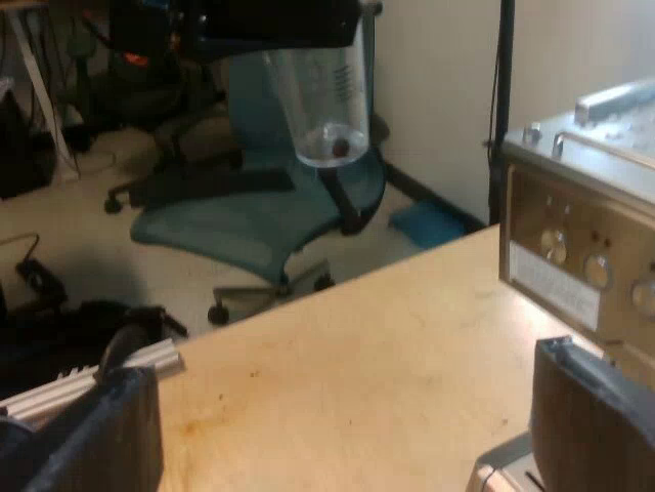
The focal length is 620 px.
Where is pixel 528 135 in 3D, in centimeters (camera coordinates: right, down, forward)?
(10.3, -6.5, 33.8)

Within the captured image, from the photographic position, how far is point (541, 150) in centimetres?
32.6

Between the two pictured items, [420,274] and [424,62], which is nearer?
[420,274]

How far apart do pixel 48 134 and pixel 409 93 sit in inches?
87.95

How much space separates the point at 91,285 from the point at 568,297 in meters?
2.31

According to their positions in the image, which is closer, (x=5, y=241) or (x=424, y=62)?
(x=424, y=62)

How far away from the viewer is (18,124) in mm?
3201

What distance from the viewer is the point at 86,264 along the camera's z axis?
253.4 centimetres

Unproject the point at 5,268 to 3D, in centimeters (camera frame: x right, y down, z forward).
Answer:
(-134.6, 4.3, 256.5)

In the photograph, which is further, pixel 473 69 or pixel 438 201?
pixel 438 201

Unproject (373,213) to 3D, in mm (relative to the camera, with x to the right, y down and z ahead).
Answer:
(95, -114, 1625)

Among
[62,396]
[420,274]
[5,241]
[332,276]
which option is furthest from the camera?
[5,241]

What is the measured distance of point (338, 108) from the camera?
310mm

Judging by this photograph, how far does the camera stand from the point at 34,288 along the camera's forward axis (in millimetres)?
2238

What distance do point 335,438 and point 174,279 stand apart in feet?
6.11

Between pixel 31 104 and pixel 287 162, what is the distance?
224.1 centimetres

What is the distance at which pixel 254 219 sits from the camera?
5.121 feet

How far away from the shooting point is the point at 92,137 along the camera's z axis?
144.58 inches

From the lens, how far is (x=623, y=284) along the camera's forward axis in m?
0.30

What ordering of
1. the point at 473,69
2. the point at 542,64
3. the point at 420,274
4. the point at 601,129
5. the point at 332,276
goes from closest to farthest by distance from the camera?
the point at 601,129 → the point at 420,274 → the point at 542,64 → the point at 473,69 → the point at 332,276

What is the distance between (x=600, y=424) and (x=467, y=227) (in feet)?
7.37

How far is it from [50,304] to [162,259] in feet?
1.61

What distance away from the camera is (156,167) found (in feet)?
10.66
